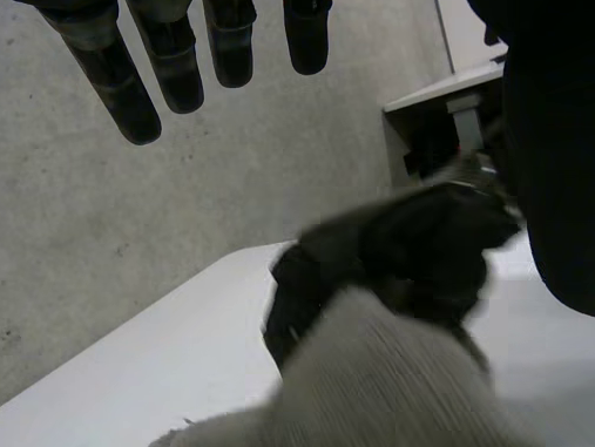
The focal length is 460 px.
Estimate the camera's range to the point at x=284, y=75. 123.5 centimetres
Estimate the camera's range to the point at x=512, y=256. 48.6 centimetres
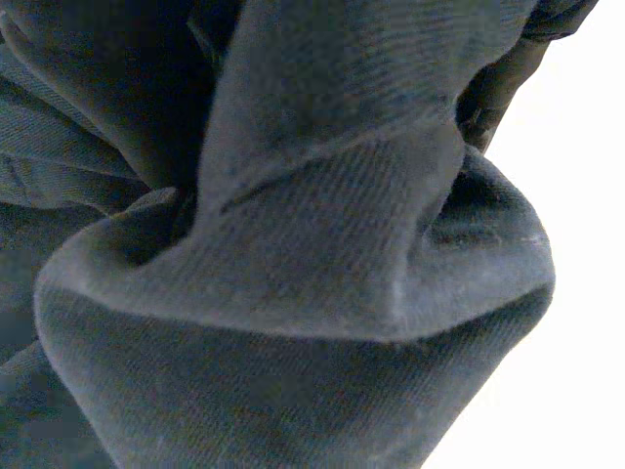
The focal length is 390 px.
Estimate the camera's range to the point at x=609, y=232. 51.6 centimetres
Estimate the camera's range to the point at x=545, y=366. 48.0 centimetres
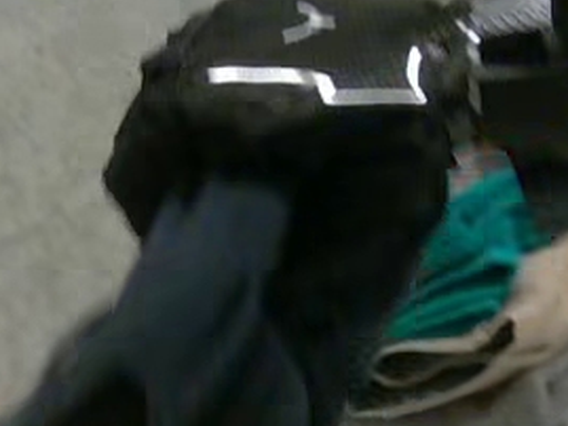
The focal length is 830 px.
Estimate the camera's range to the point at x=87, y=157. 88.7 centimetres
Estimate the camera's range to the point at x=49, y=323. 78.3 centimetres
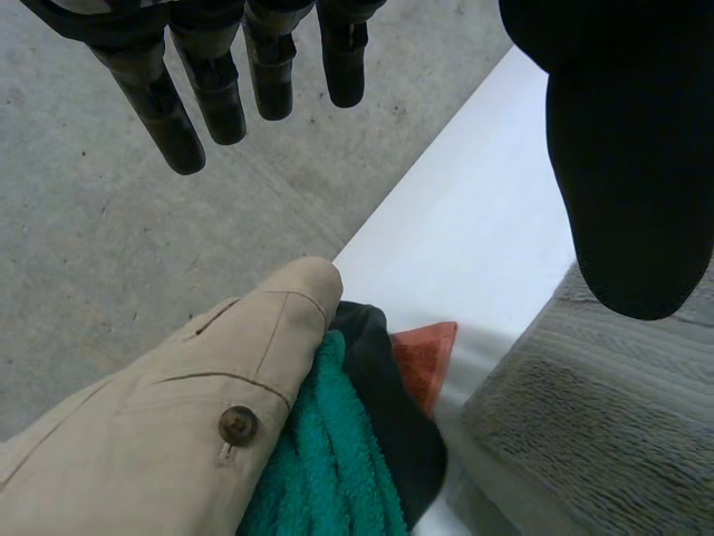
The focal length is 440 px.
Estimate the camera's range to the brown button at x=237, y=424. 17.3 centimetres
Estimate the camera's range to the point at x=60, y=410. 23.1 centimetres
